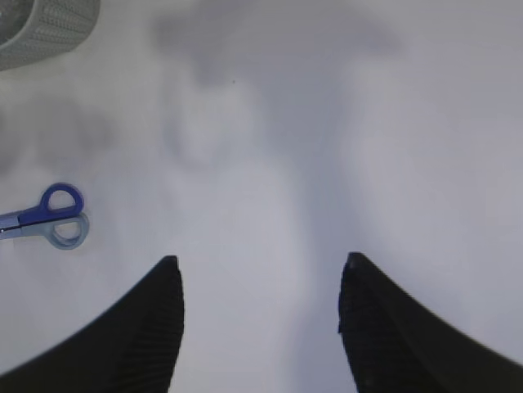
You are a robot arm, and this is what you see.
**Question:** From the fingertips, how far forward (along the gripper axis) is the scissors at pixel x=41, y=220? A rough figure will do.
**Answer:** 19 centimetres

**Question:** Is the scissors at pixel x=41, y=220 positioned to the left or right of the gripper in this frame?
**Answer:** Left

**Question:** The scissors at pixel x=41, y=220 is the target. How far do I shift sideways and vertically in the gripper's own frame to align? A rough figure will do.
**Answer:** 17 centimetres left; 9 centimetres down

